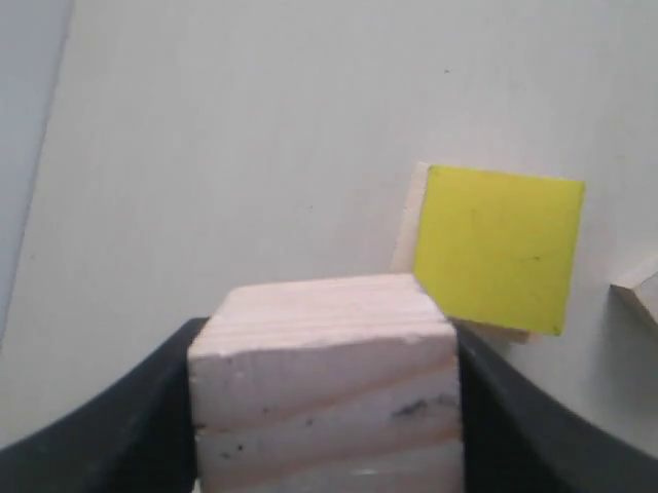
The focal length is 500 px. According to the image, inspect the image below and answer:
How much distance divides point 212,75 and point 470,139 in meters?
0.201

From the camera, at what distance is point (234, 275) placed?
1.248ft

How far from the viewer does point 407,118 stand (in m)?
0.355

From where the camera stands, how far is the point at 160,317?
0.393m

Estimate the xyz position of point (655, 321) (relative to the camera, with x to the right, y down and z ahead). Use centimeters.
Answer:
(18.2, 5.5, 28.4)

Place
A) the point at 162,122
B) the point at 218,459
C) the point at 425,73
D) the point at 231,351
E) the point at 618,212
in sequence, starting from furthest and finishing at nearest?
1. the point at 162,122
2. the point at 425,73
3. the point at 618,212
4. the point at 231,351
5. the point at 218,459

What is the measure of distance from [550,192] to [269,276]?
22.3 cm

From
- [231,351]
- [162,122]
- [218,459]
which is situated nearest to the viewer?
[218,459]

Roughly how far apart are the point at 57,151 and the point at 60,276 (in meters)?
0.104

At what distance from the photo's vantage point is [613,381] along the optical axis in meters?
0.316

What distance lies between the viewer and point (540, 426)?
0.074 meters

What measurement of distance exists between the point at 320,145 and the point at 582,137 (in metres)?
0.174

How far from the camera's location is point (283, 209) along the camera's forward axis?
1.227ft

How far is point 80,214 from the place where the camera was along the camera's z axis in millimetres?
416

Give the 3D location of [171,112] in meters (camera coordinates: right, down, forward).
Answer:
(-0.123, -0.088, 0.401)

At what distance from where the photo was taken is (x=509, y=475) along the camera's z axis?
7.7 centimetres

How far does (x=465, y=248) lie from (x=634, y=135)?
189mm

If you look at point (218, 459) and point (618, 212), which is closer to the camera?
point (218, 459)

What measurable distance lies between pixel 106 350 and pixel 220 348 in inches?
14.10

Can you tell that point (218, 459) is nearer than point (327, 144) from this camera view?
Yes

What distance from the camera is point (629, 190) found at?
1.048 feet

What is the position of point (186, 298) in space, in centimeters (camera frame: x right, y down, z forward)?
(-10.8, 5.7, 38.9)

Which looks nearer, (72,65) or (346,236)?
(346,236)
